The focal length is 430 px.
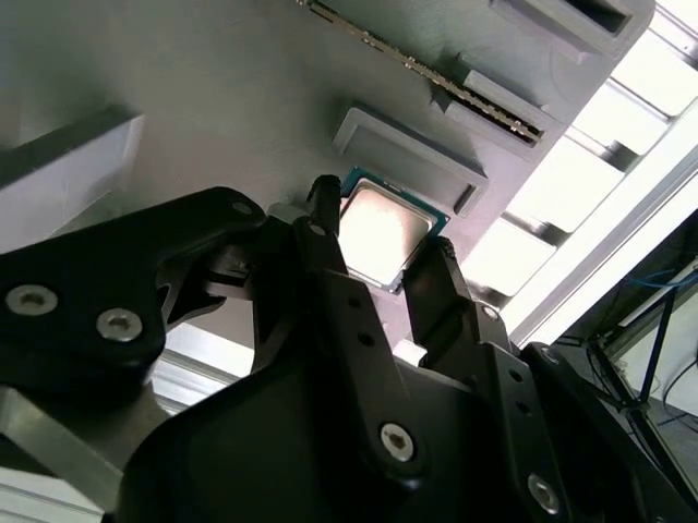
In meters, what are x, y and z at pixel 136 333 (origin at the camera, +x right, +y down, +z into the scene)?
(-0.032, 0.012, 0.066)

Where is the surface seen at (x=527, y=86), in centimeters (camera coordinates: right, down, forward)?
(6.3, -6.0, 15.0)

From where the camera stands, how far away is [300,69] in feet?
0.492

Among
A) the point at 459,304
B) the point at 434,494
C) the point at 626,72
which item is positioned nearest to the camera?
the point at 434,494

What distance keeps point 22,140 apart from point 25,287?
0.142m

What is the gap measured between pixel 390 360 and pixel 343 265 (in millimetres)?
31

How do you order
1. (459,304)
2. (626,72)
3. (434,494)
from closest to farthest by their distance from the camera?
(434,494)
(459,304)
(626,72)

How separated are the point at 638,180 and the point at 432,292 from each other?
10.5cm

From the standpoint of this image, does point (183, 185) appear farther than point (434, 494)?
Yes

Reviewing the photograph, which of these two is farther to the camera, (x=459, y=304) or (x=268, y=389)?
(x=459, y=304)

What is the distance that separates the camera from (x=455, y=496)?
6.6 cm

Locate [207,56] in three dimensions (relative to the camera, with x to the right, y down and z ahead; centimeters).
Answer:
(-4.9, -7.1, 14.9)

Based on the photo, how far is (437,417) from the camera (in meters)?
0.079

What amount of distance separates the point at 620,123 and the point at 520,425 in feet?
0.449

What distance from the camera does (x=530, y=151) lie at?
137 millimetres

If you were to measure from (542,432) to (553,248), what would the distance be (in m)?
0.130

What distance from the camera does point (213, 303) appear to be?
0.106 meters

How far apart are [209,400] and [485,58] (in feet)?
0.452

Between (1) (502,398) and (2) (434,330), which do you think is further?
(2) (434,330)

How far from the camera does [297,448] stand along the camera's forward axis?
0.209ft

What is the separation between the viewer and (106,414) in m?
0.063

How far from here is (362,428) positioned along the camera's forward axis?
63 mm

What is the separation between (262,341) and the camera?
10.3 cm
